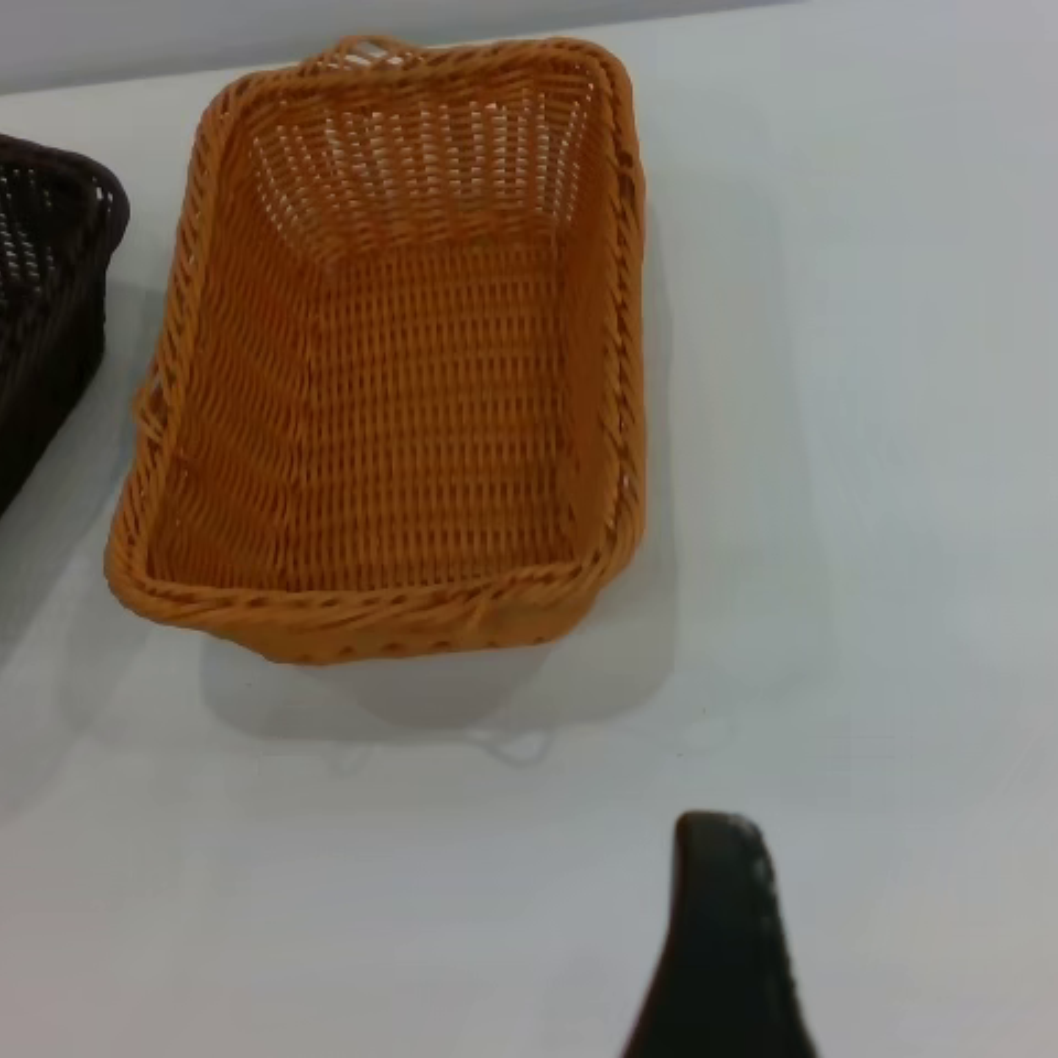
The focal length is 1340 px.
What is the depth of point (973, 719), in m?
0.484
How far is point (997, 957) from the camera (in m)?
0.442
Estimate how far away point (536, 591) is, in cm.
43.9
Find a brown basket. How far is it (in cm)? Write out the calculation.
Position in the image: (389, 463)
Edge pixels: (160, 348), (640, 353)
Apparent size = √((640 − 160)² + (353 − 348)²) = 480 px
Real size ≈ 18.4 cm
Depth = focal length × real size ÷ apparent size = 1340 × 18.4 ÷ 480 = 51.4 cm
